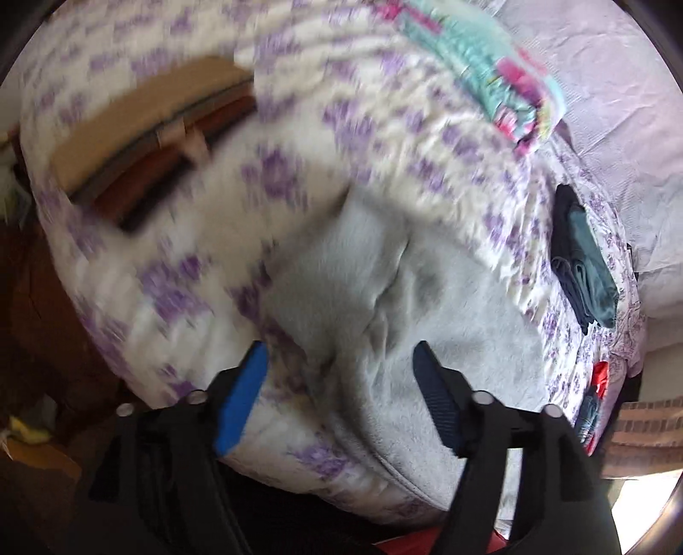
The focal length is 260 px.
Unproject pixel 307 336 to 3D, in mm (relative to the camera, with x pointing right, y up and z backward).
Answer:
(-19, -34, -154)

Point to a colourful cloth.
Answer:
(490,72)

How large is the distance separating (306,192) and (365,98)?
147 mm

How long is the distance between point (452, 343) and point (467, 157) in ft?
0.765

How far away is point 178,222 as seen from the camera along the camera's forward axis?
14.6cm

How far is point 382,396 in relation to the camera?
15.8 cm

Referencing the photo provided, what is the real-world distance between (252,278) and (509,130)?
0.452m

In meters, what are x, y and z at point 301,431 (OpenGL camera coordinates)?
(-0.025, -0.102, -0.154)

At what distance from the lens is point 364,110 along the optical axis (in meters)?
0.226

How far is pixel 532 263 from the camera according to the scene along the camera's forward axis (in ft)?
1.022

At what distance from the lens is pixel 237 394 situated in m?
0.078

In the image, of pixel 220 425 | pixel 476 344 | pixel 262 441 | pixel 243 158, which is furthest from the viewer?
pixel 476 344

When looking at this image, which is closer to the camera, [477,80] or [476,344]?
[476,344]

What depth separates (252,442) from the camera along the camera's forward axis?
0.469ft

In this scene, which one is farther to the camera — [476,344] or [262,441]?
[476,344]

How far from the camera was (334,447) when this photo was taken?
0.160 metres

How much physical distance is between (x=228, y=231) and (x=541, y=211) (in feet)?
1.612

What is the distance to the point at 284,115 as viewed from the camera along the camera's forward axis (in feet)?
0.622
